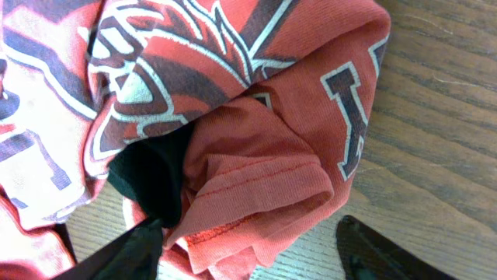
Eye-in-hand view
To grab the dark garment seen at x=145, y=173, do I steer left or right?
Left.
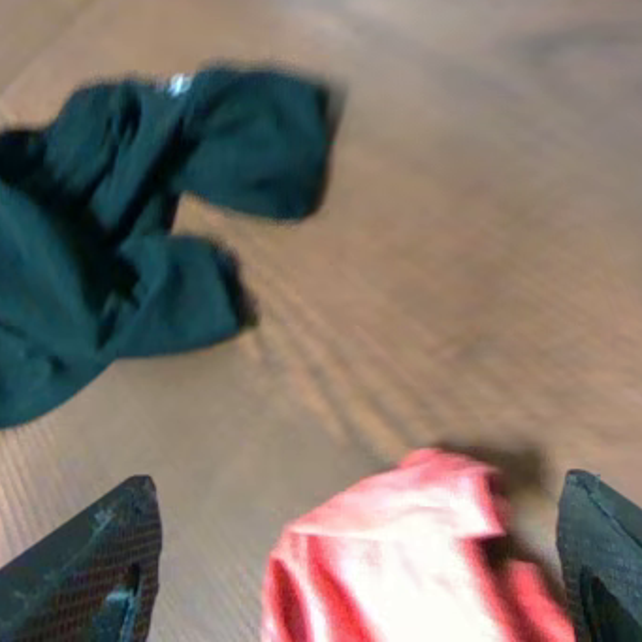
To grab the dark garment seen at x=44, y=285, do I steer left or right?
Left.
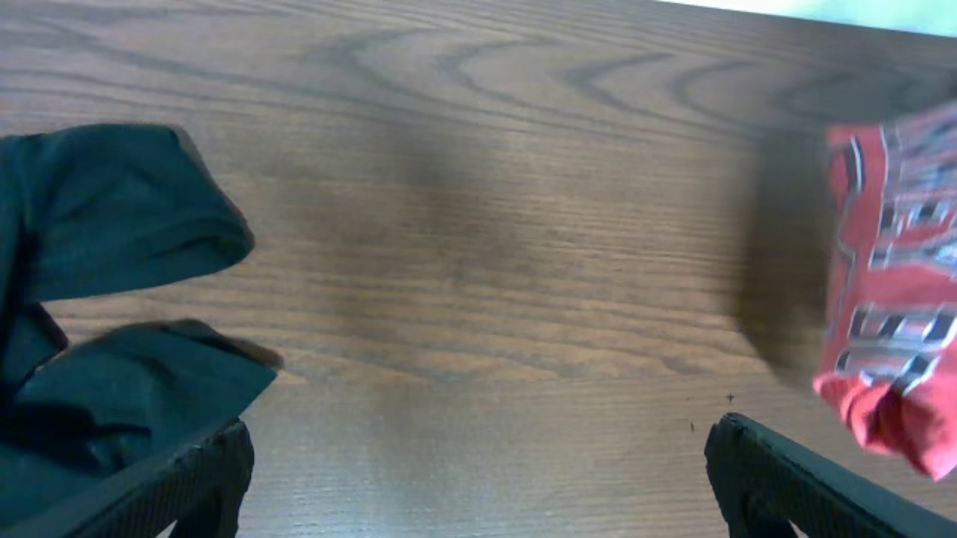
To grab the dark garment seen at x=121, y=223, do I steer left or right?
Left.
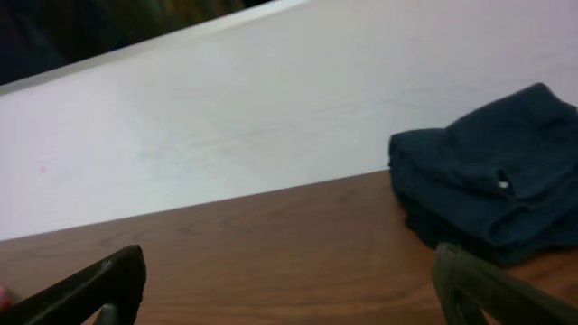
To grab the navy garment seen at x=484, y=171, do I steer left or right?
Right.
